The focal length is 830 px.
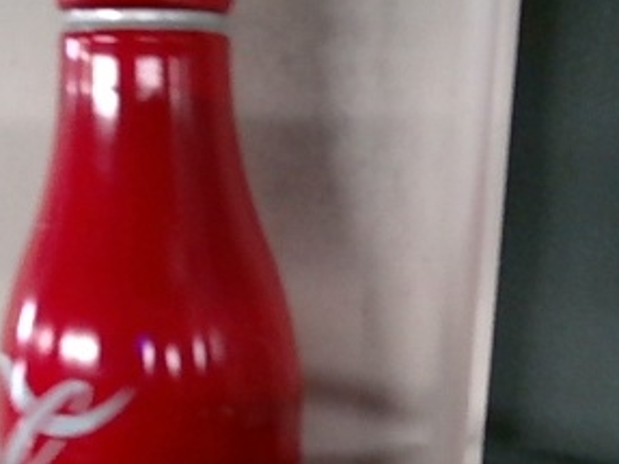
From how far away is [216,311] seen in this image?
0.127m

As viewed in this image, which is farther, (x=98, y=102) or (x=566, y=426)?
(x=566, y=426)

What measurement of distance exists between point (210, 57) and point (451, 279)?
0.062m

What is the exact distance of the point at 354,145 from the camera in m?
0.156

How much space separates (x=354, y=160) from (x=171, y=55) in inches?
1.77

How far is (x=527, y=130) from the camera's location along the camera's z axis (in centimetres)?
15.0

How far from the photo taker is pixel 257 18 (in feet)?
0.510

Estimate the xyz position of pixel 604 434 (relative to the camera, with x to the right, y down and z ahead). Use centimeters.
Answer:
(5.4, 3.7, 15.6)

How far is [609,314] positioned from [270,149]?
0.069m

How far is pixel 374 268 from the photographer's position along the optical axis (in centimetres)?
15.9

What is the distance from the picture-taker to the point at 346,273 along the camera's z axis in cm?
16.0

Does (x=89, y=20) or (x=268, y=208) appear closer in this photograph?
(x=89, y=20)

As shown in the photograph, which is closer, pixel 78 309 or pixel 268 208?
pixel 78 309

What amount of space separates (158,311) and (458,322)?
2.41 inches

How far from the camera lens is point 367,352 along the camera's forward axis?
16.2 centimetres

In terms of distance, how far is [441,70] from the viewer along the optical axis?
0.495 ft

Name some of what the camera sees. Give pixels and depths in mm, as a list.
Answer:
- bottle (145, 398): 122 mm

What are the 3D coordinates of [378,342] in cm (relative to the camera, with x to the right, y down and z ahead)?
(1.3, 2.1, 16.1)
